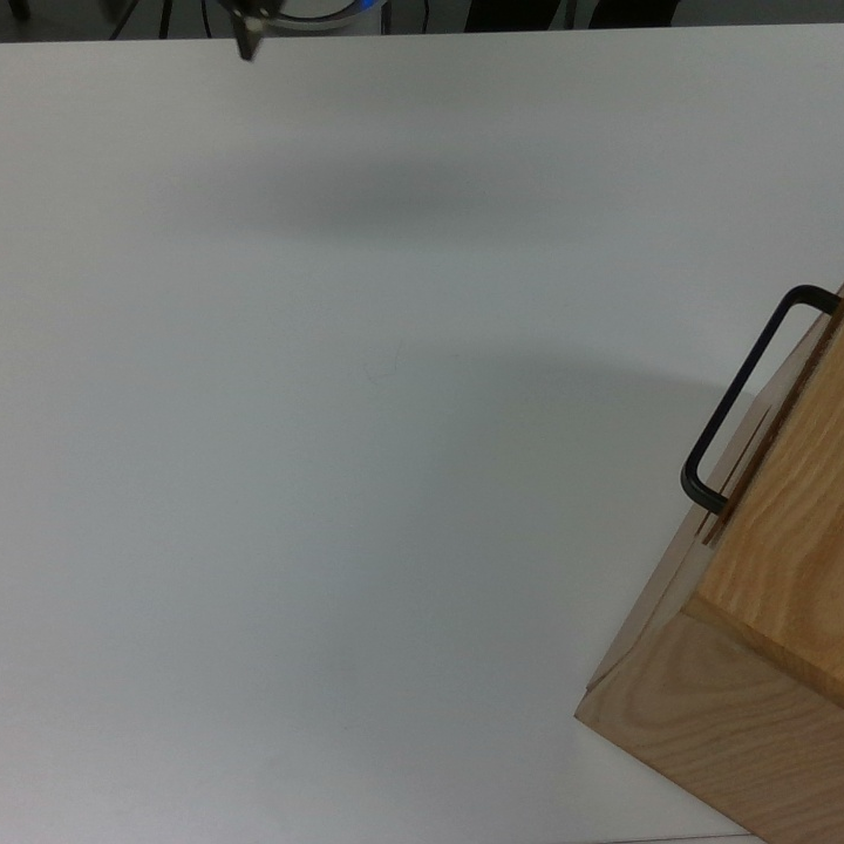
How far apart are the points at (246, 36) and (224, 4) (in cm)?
3.2
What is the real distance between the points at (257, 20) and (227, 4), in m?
0.03
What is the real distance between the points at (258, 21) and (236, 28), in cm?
1.4
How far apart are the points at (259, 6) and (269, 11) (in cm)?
0.6
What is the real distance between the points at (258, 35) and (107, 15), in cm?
10.6
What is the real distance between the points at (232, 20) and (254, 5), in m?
0.03
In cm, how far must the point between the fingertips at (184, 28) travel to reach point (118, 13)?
4.4
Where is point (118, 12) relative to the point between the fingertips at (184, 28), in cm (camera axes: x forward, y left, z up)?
0.2, 4.2, 1.1
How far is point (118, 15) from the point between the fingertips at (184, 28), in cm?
4.4
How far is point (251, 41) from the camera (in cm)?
63.9
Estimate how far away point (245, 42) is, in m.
0.64
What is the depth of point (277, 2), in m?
0.60
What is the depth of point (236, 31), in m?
0.63
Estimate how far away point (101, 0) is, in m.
0.65
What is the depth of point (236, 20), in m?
0.62
